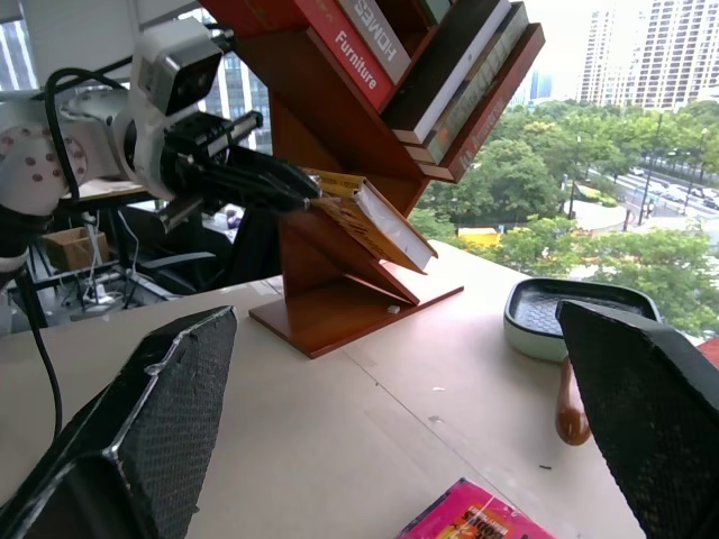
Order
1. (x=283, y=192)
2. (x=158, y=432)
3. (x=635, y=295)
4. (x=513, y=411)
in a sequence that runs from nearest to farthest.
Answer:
(x=158, y=432) → (x=283, y=192) → (x=513, y=411) → (x=635, y=295)

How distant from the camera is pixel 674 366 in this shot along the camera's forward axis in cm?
6.6

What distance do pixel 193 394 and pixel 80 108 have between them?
0.332m

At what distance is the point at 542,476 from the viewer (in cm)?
33.1

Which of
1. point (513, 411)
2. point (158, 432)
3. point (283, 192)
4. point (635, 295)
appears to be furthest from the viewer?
point (635, 295)

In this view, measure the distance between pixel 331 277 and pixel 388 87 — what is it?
0.315 m

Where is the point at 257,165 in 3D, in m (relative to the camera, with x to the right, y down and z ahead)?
(-0.068, -0.075, 0.314)

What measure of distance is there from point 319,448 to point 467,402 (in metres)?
0.149

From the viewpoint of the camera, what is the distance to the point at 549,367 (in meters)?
0.470

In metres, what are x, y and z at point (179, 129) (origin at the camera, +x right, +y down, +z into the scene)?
(-0.119, -0.096, 0.299)

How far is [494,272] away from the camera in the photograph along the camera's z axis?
28.52 inches

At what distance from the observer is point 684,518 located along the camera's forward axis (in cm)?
6.3

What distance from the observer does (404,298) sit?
0.608m

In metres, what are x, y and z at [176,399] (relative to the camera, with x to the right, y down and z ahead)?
(-0.028, 0.021, 0.071)

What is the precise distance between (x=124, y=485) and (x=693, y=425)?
3.09 inches

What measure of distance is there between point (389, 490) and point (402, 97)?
0.365 meters

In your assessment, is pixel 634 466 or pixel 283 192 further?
pixel 283 192

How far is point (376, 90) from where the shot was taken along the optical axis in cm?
41.2

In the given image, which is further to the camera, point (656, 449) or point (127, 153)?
point (127, 153)

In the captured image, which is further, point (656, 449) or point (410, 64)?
point (410, 64)

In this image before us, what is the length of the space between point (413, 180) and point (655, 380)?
18.59 inches

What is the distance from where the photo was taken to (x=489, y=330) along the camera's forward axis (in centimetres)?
54.5

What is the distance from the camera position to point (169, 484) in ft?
0.218
